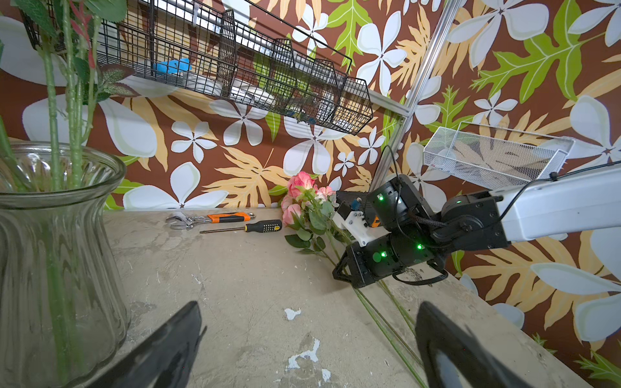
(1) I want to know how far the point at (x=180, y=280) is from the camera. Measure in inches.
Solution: 14.3 in.
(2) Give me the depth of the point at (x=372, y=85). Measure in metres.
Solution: 0.711 m.
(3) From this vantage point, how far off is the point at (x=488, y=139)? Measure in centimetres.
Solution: 64.0 cm.
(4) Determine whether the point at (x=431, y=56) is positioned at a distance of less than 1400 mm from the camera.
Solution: Yes.
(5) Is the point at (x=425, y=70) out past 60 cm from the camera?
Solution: Yes.
